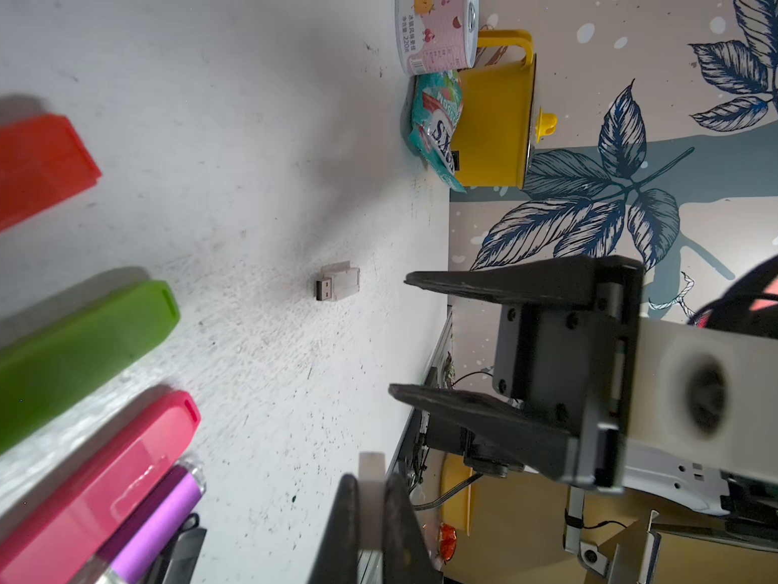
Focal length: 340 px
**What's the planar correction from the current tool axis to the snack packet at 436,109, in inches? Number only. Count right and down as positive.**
(2.8, -3.5)

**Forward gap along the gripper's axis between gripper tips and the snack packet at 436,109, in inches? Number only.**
13.2

